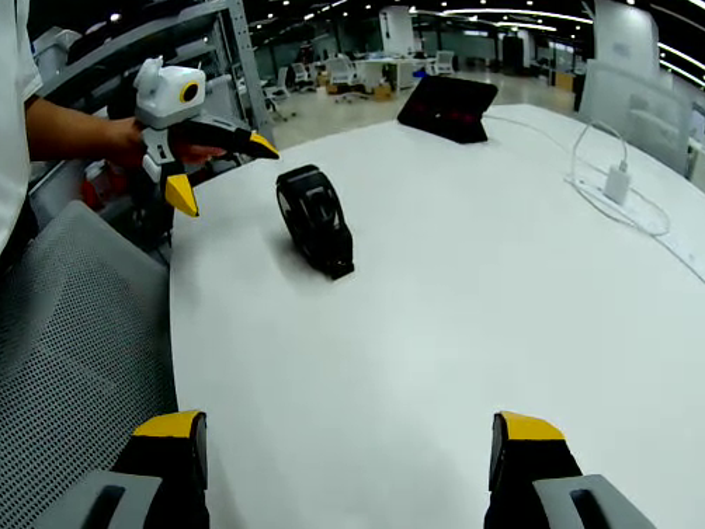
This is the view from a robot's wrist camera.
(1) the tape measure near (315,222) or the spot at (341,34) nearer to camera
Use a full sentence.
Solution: Looking at the tape measure near (315,222) and the spot at (341,34), what sits nearer the lens is the tape measure near (315,222).
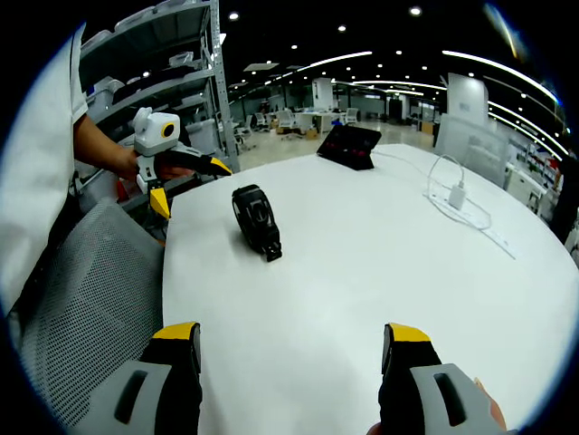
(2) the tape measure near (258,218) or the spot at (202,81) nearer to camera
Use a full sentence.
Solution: Looking at the tape measure near (258,218) and the spot at (202,81), what sits nearer the lens is the tape measure near (258,218).
